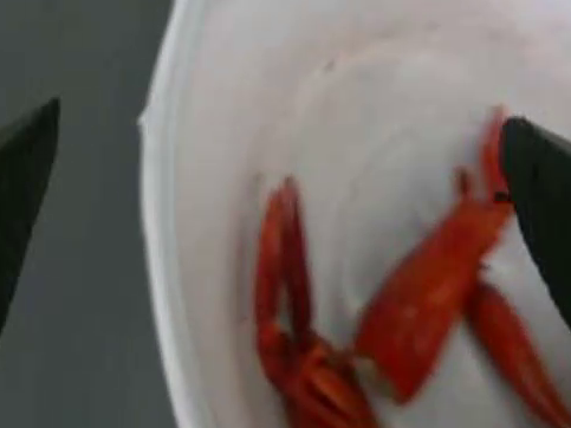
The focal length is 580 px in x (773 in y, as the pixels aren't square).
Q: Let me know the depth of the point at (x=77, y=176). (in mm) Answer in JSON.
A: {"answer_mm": 228}
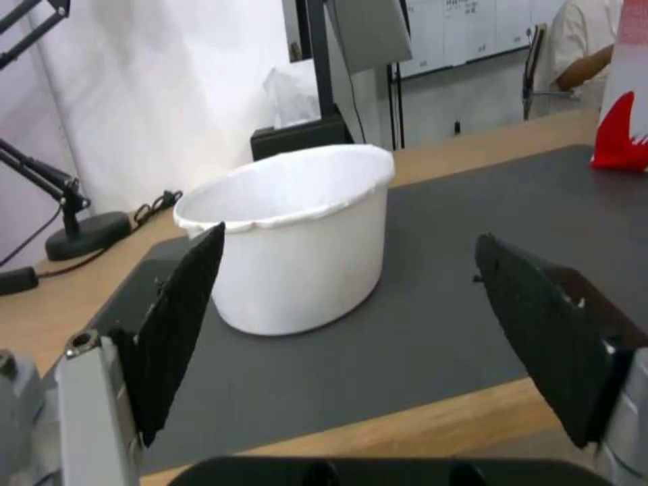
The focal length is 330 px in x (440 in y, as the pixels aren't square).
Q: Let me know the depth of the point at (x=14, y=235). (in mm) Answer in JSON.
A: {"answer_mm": 769}
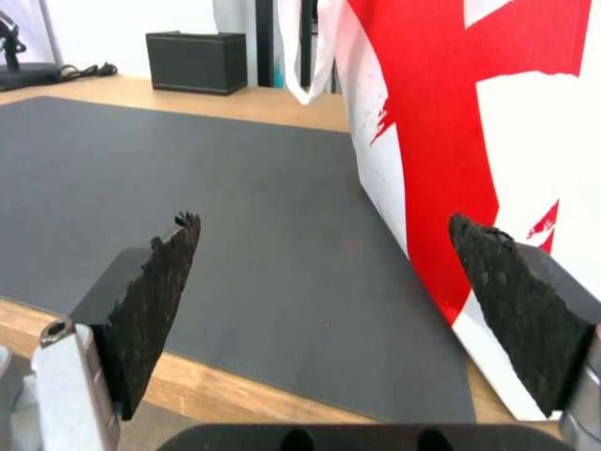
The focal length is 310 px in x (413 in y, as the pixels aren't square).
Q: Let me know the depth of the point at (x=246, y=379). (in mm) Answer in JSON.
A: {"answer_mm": 191}
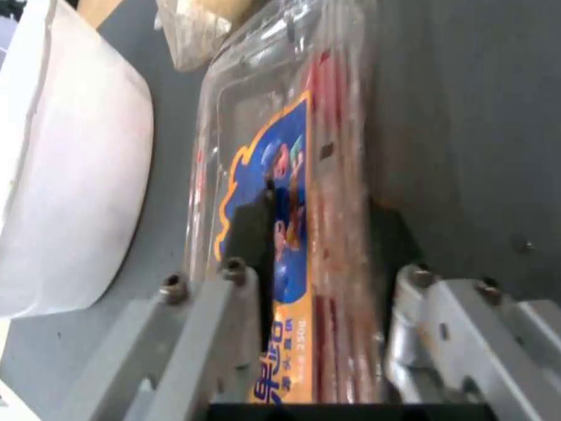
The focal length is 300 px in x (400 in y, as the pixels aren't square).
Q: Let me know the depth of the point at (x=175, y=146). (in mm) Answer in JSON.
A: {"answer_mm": 263}
